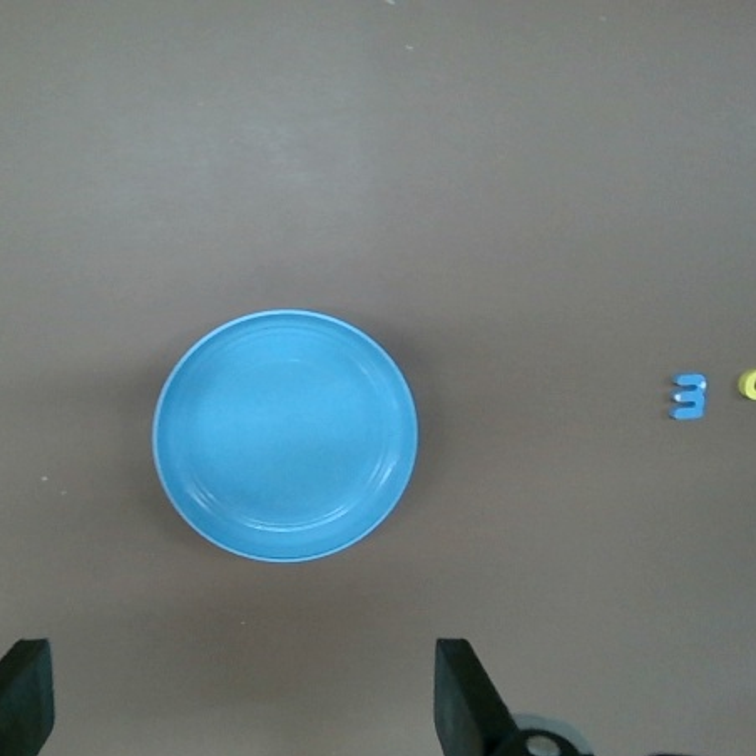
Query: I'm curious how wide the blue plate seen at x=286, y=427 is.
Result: About 19.6 cm across.
